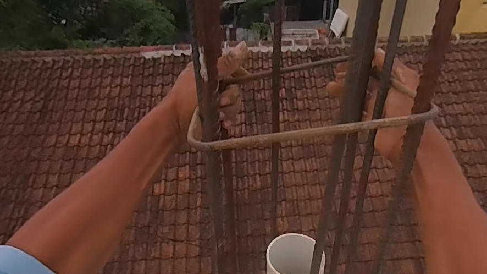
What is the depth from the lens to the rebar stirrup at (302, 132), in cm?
34.0
